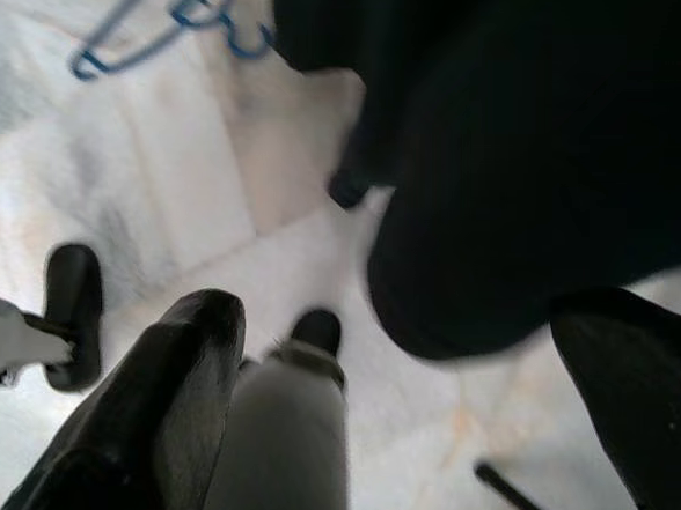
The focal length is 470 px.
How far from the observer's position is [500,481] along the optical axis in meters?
0.62

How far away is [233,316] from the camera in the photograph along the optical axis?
0.311 ft

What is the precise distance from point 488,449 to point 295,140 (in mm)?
501

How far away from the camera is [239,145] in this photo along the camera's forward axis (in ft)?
2.06

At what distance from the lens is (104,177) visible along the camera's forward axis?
62.5 cm

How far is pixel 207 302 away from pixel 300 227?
54.6 centimetres

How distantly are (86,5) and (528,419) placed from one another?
0.83m

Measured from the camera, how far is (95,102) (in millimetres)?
622

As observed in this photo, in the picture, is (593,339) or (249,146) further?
(249,146)

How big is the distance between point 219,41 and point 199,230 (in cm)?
25.8

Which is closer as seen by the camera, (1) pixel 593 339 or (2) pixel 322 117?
(1) pixel 593 339

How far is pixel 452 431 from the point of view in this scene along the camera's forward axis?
2.117ft

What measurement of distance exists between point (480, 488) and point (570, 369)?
0.64 metres

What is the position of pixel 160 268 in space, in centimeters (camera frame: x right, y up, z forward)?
(-24.8, -1.8, 62.9)

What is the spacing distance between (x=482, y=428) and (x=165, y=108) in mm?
619

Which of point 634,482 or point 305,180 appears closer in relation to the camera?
point 634,482

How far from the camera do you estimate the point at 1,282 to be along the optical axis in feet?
2.05

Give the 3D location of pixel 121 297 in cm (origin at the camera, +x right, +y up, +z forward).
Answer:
(-30.2, -5.8, 62.9)

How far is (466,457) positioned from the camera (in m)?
0.65

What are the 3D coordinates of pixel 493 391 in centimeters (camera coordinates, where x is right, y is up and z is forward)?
(21.0, -18.8, 64.5)

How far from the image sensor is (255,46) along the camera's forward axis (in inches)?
24.56
